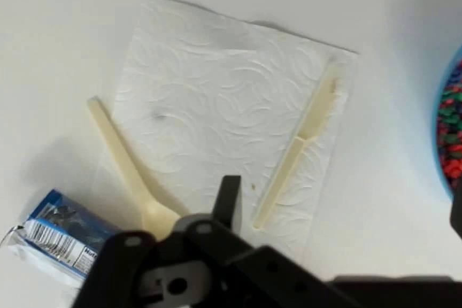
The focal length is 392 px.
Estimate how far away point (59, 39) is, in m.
0.314
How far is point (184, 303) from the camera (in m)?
0.116
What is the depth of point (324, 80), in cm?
32.0
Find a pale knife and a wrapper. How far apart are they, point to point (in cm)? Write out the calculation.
Pale knife: at (296, 146), depth ≈ 32.1 cm
Wrapper: at (68, 237), depth ≈ 30.0 cm
Gap across the image ≈ 18.9 cm
Depth gap = 32.1 - 30.0 = 2.1 cm
Straight-line distance = √(gap across the image² + depth gap²) = √(18.9² + 2.1²) = 19.0 cm
